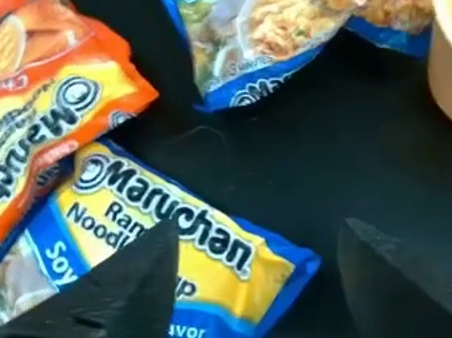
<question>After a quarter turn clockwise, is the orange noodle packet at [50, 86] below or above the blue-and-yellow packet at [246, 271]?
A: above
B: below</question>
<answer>A</answer>
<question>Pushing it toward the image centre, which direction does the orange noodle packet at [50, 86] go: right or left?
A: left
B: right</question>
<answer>B</answer>
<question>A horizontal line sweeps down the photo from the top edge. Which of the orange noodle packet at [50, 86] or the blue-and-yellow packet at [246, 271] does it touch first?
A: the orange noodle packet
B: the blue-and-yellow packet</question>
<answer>A</answer>
